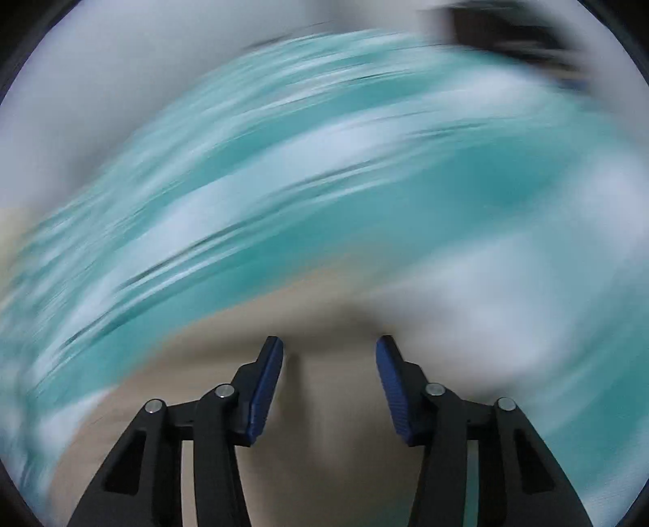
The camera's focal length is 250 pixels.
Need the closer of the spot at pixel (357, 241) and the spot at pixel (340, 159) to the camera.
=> The spot at pixel (357, 241)
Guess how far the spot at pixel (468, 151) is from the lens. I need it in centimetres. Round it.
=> 14 cm
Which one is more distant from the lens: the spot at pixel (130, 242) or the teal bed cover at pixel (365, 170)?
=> The spot at pixel (130, 242)
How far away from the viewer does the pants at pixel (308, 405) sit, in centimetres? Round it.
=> 10 cm
